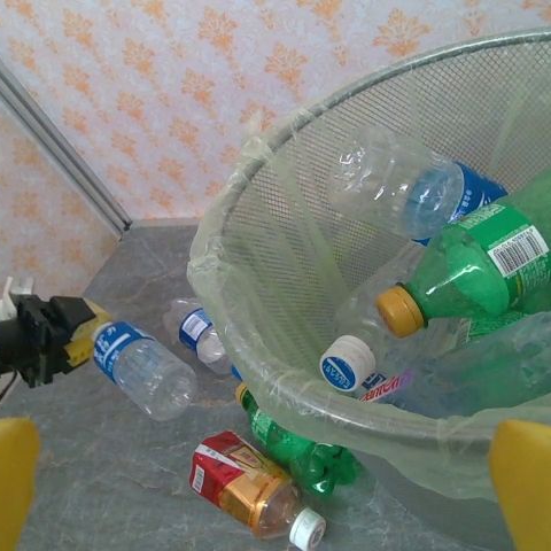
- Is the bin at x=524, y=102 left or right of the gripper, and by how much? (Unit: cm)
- 16.7 centimeters right
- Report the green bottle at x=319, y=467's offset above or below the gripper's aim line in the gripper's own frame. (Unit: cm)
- 24.1 centimeters down
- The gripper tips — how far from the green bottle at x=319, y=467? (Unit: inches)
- Roughly 12.4 inches
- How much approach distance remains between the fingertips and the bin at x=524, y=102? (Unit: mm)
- Roughly 237 millimeters
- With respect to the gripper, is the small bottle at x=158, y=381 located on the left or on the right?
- Left
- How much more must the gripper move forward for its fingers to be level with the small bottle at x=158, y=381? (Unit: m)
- Roughly 0.310 meters
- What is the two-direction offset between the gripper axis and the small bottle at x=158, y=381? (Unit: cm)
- 11.2 centimeters left and 24.2 centimeters down
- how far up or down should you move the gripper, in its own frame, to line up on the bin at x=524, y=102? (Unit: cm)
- 4.5 centimeters up
